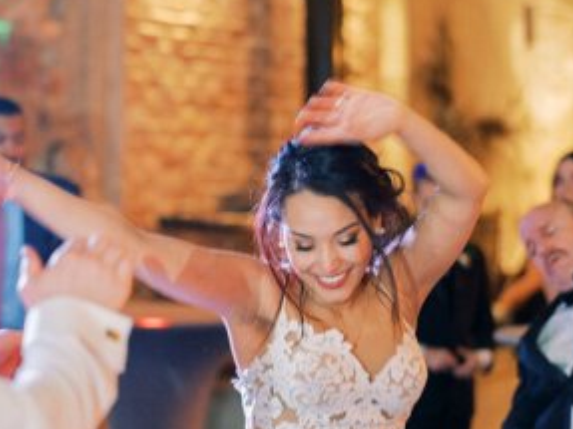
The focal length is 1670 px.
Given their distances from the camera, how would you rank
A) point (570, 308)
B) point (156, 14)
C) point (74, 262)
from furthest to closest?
1. point (156, 14)
2. point (570, 308)
3. point (74, 262)

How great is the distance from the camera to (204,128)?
8007 millimetres

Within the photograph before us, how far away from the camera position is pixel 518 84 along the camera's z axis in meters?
11.6

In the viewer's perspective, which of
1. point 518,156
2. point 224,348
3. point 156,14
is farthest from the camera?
point 518,156

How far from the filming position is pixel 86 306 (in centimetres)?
181

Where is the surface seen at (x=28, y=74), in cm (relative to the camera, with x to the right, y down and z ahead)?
(-111, -60, 717)

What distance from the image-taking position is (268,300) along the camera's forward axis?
3.22 m

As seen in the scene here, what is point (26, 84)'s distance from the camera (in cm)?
716

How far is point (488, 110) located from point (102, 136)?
431 cm

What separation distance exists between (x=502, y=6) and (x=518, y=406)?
7.69m

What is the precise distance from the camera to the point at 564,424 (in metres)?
3.95

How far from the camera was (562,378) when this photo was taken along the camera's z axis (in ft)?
13.1

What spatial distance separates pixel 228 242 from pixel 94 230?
17.6 feet

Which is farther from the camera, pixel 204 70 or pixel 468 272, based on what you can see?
pixel 204 70

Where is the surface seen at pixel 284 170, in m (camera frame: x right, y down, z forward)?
(0.00, -0.08, 3.18)

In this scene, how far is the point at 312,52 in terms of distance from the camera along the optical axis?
852 cm

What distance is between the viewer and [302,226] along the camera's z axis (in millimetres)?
3112

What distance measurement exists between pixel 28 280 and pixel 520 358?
2.47 meters

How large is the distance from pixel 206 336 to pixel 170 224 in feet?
7.25

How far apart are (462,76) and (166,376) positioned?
5.60m

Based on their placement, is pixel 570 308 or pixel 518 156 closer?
pixel 570 308

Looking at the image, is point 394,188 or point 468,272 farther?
point 468,272

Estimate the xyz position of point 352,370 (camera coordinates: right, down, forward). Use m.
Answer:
(0.12, 0.29, 3.16)
